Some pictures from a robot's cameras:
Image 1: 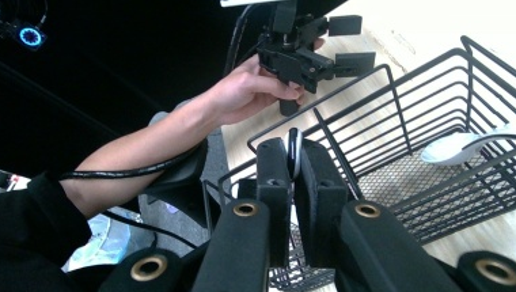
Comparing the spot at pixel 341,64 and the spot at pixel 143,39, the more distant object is the spot at pixel 143,39.
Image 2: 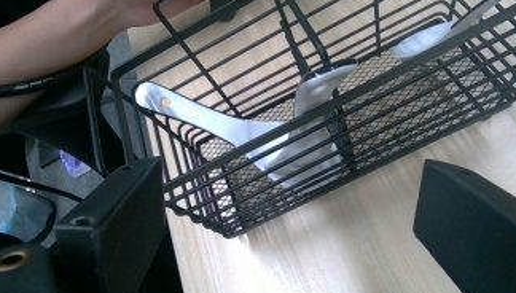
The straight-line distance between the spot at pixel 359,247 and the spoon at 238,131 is 0.11 meters.
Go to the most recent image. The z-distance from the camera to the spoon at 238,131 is 0.22 meters.
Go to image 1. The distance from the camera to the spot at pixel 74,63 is 1.14 meters.
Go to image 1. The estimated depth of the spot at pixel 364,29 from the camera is 0.42 meters.
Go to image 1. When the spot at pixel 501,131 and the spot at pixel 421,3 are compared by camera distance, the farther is the spot at pixel 421,3.
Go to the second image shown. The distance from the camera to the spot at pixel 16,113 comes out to 0.34 meters.
